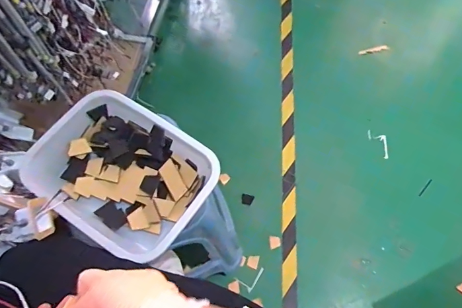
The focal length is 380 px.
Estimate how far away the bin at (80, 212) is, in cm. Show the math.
Endpoints: (54, 123), (187, 223)
Physical size ≈ 32.4 cm
Apparent size = √((187 − 54)² + (223 − 123)²) = 166 px
Depth = focal length × physical size ÷ apparent size = 380 × 32.4 ÷ 166 = 74.2 cm
